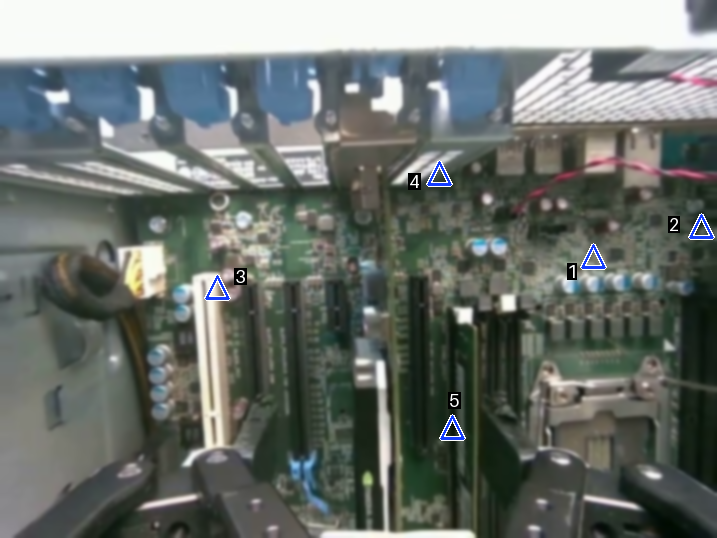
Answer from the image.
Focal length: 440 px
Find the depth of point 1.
22.4cm.
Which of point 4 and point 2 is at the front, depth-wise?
Point 4.
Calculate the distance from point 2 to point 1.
6.0cm.
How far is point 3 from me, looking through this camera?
21.1cm.
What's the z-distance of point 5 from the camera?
22.4cm.
